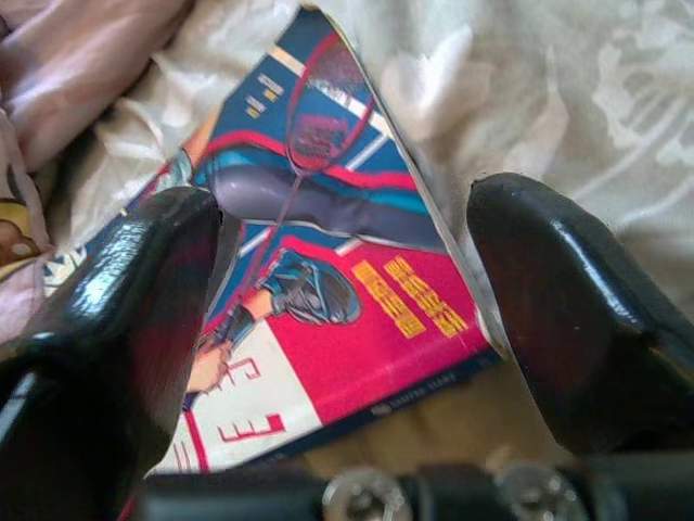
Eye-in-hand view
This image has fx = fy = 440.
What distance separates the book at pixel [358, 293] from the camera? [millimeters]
122
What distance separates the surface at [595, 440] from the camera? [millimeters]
64
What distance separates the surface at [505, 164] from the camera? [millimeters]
122
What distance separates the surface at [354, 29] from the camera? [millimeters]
178
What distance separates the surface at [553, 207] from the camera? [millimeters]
71
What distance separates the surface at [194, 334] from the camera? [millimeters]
82
